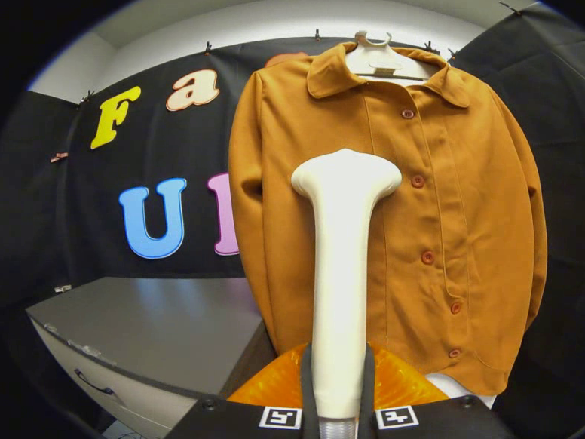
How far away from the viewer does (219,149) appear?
0.845 m

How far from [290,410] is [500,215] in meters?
0.334

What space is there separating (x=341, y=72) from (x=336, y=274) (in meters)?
0.286

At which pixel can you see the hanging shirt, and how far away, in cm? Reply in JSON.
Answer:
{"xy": [455, 208], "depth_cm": 24.8}

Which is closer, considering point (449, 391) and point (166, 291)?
point (449, 391)

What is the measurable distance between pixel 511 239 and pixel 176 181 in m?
0.965

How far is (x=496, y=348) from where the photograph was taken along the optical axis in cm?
20.6

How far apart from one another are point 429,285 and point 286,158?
24.0 centimetres

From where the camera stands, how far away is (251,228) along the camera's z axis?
280 millimetres

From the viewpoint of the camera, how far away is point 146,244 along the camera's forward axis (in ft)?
2.762

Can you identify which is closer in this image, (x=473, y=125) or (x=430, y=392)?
(x=430, y=392)

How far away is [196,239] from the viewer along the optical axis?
0.846 m

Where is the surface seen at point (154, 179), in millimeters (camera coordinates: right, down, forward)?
(-542, -184, 838)

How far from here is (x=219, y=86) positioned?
84.2 centimetres

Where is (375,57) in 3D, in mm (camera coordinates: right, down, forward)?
(111, -299, 291)

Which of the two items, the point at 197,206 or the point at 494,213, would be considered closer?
the point at 494,213

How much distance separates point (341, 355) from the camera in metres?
0.104

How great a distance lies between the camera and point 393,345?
0.242 metres
